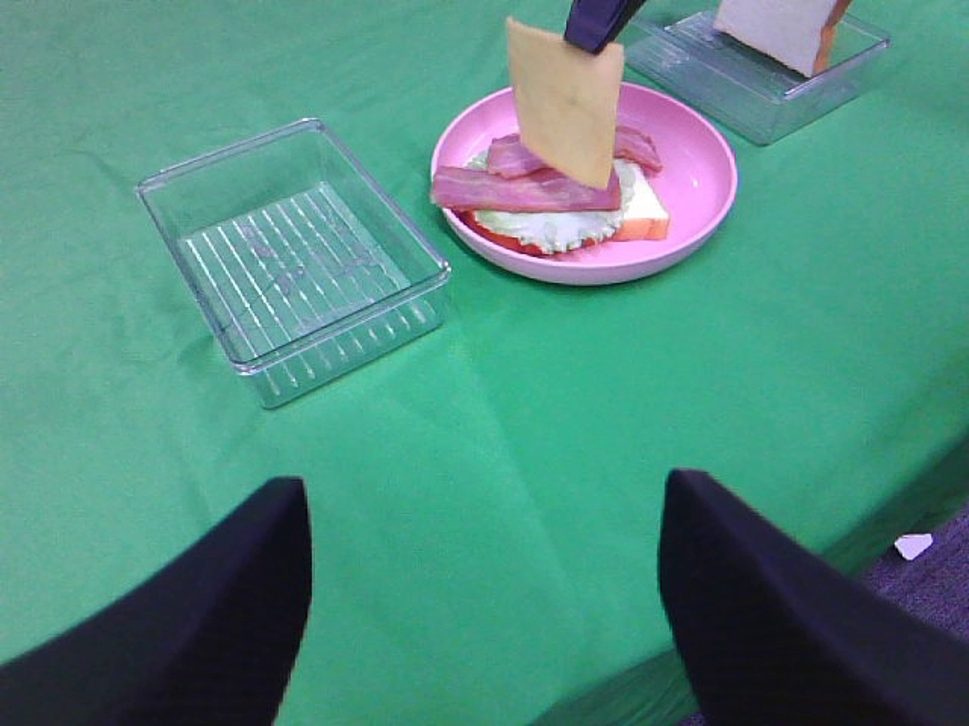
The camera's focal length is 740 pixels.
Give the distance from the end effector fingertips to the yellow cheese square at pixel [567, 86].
About 35.9 cm.
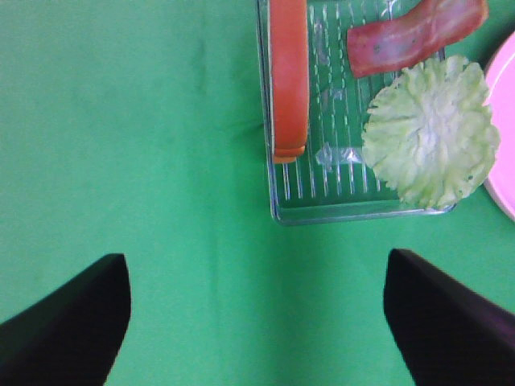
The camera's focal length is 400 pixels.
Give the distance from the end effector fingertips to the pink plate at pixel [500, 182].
About 27.8 cm.
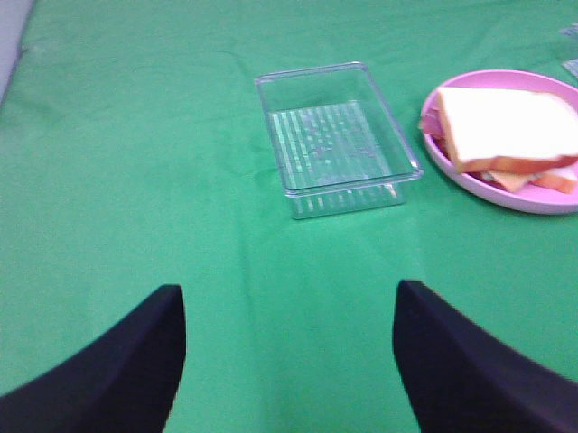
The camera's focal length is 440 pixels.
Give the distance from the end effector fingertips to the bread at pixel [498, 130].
About 40.4 cm.
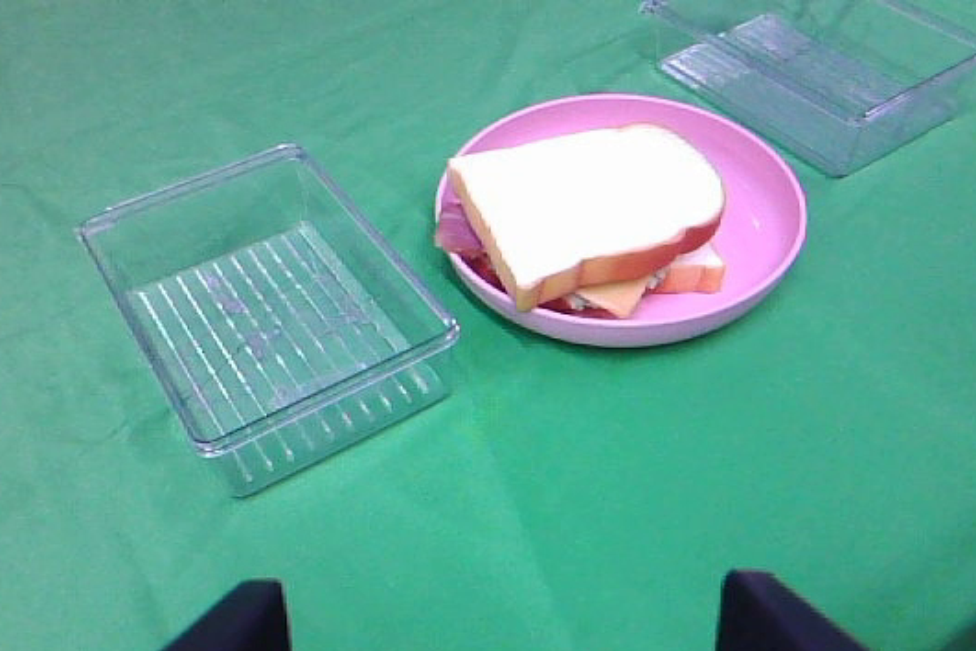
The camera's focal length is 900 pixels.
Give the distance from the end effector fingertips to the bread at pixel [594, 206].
About 39.5 cm.
